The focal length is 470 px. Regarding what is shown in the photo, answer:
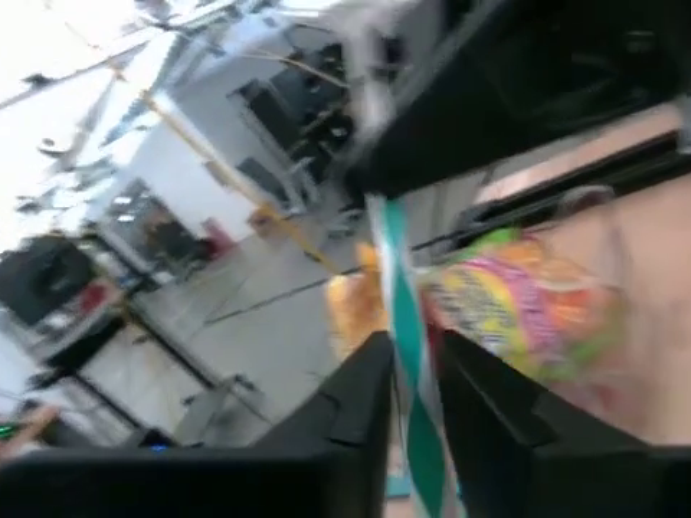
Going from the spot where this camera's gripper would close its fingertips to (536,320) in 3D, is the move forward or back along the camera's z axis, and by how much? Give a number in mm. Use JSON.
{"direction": "forward", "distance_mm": 192}

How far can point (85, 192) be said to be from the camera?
4.676m

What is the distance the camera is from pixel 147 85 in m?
4.944

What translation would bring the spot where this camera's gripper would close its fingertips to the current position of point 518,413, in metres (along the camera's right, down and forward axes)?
(0.009, 0.002, -0.044)

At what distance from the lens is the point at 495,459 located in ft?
0.221

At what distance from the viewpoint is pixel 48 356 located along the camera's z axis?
7.739 feet

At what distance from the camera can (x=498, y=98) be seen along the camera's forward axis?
0.350 ft

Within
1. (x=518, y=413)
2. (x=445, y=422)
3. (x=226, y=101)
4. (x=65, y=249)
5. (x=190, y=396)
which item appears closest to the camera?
(x=518, y=413)

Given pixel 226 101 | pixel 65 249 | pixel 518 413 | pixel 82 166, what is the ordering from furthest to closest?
1. pixel 226 101
2. pixel 82 166
3. pixel 65 249
4. pixel 518 413

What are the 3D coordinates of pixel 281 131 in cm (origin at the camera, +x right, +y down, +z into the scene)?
(-61.0, -122.3, 452.5)

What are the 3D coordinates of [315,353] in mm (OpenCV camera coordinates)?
(-176, 574, 2842)

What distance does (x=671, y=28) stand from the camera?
10.0cm

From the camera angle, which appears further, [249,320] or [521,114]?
[249,320]

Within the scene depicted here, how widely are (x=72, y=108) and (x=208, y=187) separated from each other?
4.780ft

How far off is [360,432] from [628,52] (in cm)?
10.5

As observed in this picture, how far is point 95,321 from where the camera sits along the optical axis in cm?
245.8

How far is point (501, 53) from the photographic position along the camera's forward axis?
10.6cm

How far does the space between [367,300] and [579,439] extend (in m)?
0.325

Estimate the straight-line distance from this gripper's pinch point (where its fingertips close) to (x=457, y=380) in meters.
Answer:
0.025

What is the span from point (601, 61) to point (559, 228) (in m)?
0.453

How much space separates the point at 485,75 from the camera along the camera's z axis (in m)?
0.106

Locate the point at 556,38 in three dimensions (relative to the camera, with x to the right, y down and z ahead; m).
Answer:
(0.051, -0.053, 0.109)

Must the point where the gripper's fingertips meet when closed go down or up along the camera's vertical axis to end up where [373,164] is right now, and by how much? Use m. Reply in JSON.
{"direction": "up", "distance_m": 0.041}

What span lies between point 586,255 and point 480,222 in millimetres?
204

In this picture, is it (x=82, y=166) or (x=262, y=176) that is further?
(x=82, y=166)

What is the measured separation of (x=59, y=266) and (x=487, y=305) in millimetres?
2622

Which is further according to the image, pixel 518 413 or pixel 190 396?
pixel 190 396
